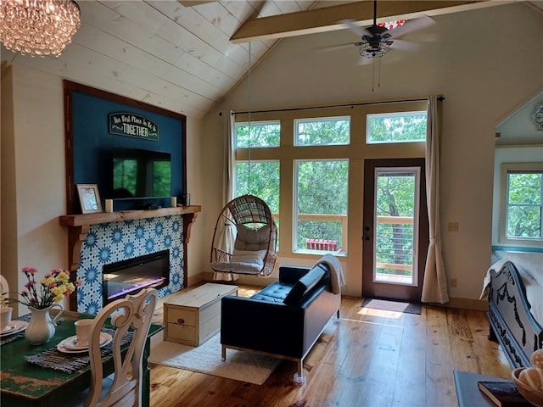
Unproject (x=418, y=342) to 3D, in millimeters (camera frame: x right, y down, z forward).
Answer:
(1544, 1455, 3822)

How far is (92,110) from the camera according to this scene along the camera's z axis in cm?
412

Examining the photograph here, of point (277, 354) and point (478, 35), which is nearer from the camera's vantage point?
point (277, 354)

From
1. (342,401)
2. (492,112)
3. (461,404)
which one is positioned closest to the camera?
(461,404)

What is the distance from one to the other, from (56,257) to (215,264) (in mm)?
1752

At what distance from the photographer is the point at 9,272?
3424mm

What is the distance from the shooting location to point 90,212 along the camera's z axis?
159 inches

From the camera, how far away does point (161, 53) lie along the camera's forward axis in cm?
432

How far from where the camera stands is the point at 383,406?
2.67 m

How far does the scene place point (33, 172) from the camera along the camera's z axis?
3.52 metres

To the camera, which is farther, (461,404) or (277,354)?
(277,354)

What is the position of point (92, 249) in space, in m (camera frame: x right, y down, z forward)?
(-2.04, 0.52, 4.14)

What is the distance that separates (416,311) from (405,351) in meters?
1.29

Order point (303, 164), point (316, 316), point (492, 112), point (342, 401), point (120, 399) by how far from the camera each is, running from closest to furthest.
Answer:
point (120, 399) → point (342, 401) → point (316, 316) → point (492, 112) → point (303, 164)

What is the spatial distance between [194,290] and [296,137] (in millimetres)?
2823

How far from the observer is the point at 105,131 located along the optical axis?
14.0 ft

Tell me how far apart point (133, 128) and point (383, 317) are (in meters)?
3.98

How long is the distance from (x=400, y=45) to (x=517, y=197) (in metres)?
3.19

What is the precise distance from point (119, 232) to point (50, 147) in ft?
4.27

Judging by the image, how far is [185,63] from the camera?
470 cm

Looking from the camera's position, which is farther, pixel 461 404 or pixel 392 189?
pixel 392 189

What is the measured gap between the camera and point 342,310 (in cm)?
478

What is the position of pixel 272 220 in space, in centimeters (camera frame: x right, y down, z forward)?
(2, 22, 477)
